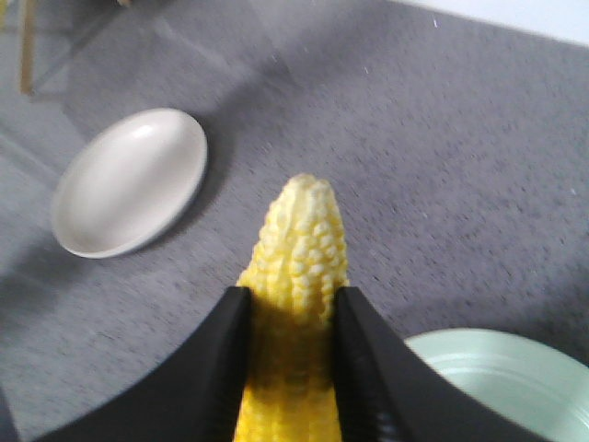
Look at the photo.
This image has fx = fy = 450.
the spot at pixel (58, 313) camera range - 18 inches
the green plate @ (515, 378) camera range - 10 inches
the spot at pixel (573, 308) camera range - 11 inches
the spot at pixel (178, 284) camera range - 17 inches
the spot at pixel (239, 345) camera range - 4 inches
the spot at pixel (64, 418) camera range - 15 inches
